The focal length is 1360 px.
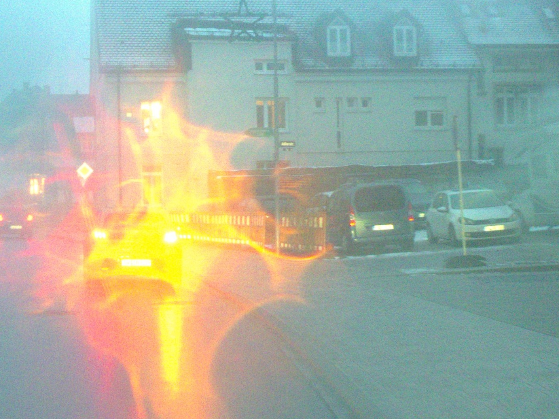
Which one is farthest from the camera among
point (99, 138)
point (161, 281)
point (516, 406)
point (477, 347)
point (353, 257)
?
point (99, 138)

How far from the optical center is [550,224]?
111 feet

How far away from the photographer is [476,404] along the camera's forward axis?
986 cm

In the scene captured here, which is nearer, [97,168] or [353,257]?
[353,257]

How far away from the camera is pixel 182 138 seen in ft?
183

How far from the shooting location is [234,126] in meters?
55.5

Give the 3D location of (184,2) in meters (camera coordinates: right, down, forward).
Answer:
(-4.11, -8.91, 58.57)

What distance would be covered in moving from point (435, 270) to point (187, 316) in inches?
192

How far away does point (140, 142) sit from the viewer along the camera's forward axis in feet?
182

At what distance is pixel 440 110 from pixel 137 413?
48.8 metres

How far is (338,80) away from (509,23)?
8998mm

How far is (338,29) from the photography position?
187 feet

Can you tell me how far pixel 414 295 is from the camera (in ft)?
65.5

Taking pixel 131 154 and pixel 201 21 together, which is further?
pixel 131 154

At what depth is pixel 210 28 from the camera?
57.2 meters

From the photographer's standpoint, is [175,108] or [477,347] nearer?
[477,347]

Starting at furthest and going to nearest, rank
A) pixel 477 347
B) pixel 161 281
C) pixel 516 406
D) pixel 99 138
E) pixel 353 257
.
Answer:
1. pixel 99 138
2. pixel 353 257
3. pixel 161 281
4. pixel 477 347
5. pixel 516 406

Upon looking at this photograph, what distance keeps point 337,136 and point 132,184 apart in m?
12.9

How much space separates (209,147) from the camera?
55210 mm

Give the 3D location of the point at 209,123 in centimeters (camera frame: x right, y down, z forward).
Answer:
(-283, -346, 5522)

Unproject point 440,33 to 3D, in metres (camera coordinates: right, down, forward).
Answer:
(6.99, -7.59, 58.87)

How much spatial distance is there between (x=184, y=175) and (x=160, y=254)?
107ft

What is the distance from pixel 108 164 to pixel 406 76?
52.5 ft
